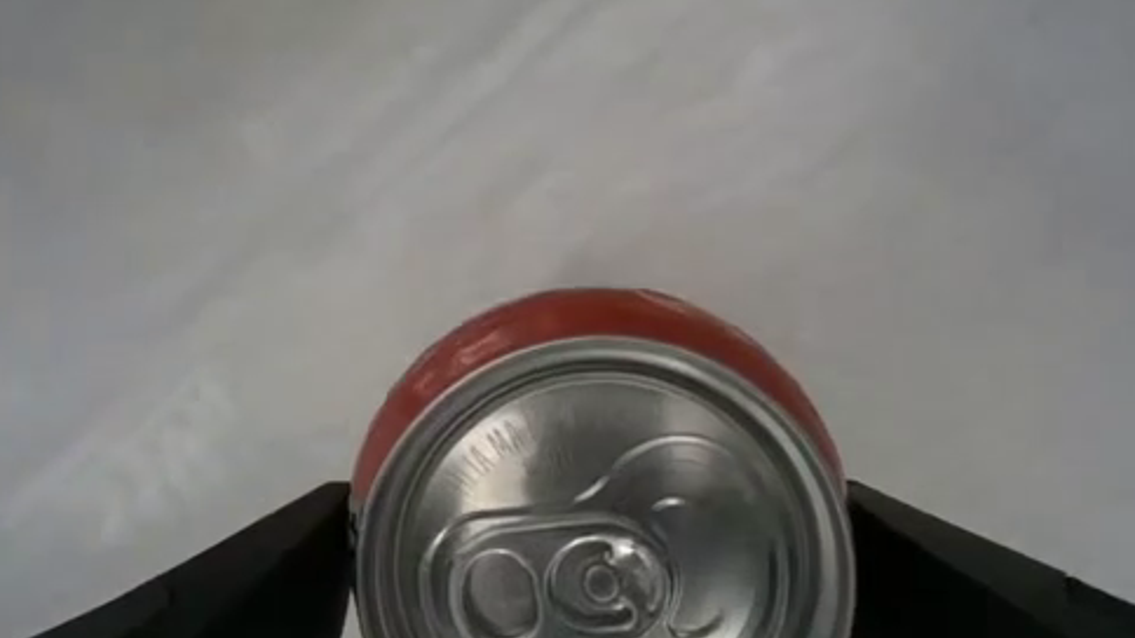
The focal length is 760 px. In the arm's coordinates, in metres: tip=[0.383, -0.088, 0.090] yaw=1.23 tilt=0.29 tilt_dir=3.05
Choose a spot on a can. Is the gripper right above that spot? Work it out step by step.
Can: pixel (606, 547)
Where the gripper would land: (576, 512)
Error right in the picture ≈ 0.003 m
Error up in the picture ≈ 0.001 m
Picture right, in the arm's axes = (cos(yaw), sin(yaw)) = (cos(1.23), sin(1.23)) = (0.334, 0.942)
Picture up, in the arm's axes = (-sin(yaw), cos(yaw)) = (-0.942, 0.334)
Move = error right · picture right + error up · picture up = 0.003 · (0.334, 0.942) + 0.001 · (-0.942, 0.334) = (0.000, 0.003) m
Goal = tip + move = (0.383, -0.088) + (0.000, 0.003) = (0.383, -0.085) m
Length of the move = √(0.000² + 0.003²) = 0.003 m
Lined up (within 0.02 m)? 0.003 < 0.02, so yes
